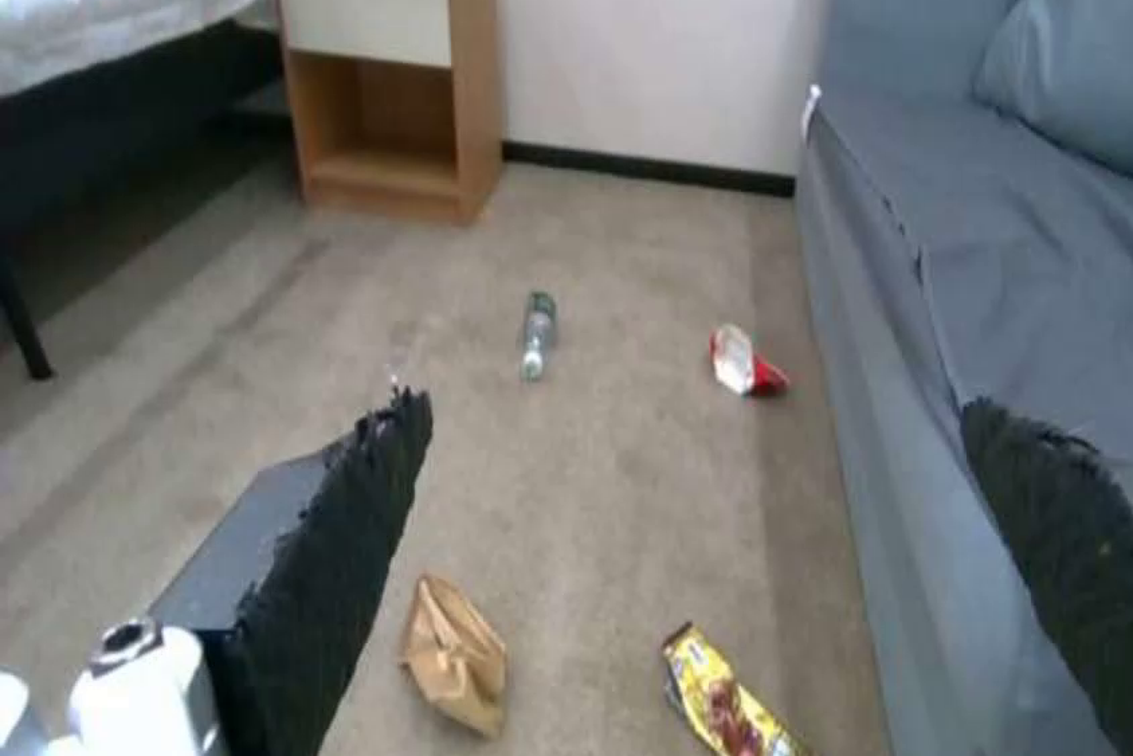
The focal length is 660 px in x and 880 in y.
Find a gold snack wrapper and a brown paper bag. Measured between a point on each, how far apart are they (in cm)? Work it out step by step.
Gold snack wrapper: pixel (745, 735), depth ≈ 73.6 cm
Brown paper bag: pixel (454, 654), depth ≈ 70.4 cm
Gap in the image plane ≈ 32.8 cm
Depth gap = 73.6 − 70.4 = 3.2 cm
Straight-line distance = √(gap in the image plane² + depth gap²) = √(32.8² + 3.2²) = 33.0 cm
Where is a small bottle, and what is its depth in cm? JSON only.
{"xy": [538, 314], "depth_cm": 123.1}
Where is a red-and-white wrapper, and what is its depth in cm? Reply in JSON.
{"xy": [745, 372], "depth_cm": 120.5}
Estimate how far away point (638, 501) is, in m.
0.997
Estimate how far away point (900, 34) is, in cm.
152.6
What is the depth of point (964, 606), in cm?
53.1
